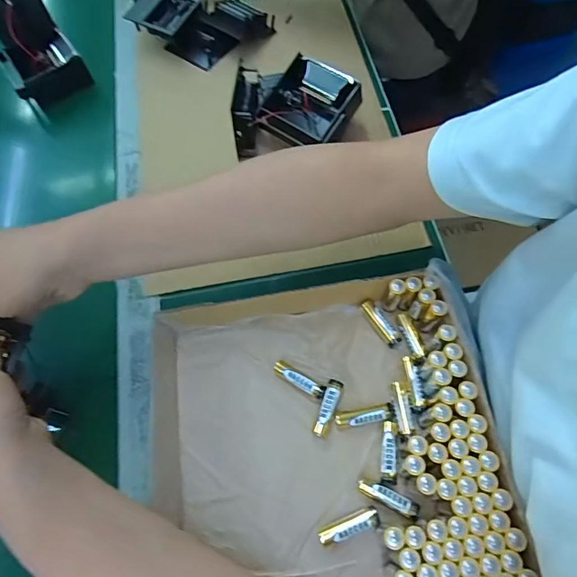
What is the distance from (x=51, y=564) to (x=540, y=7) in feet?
5.921

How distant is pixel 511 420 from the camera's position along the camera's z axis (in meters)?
0.310

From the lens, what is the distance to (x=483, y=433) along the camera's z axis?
0.324 m

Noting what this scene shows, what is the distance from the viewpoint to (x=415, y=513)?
336 mm

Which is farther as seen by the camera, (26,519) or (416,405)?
(416,405)

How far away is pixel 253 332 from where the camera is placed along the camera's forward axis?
414 mm

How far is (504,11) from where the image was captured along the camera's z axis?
133.7cm

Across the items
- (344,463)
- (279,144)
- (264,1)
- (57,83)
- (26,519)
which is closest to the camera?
(26,519)

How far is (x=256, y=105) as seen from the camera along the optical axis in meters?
0.502

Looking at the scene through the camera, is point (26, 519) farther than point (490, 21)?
No

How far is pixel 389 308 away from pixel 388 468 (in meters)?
0.143

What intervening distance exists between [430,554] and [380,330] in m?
0.180

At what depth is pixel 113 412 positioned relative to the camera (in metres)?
0.402

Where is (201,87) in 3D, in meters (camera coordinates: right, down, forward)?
(-0.111, -0.258, 0.556)

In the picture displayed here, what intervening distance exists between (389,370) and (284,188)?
188mm

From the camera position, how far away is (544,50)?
146.7 centimetres

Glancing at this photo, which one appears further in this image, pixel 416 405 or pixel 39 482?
pixel 416 405

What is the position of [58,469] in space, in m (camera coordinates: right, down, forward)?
(-0.145, 0.114, 0.272)

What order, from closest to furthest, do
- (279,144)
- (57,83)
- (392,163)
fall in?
(392,163), (279,144), (57,83)

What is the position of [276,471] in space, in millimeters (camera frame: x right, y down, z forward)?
(-10, 154, 366)

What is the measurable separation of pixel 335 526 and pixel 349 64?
549mm

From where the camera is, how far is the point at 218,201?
0.322m

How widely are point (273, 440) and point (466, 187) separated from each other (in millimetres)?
253
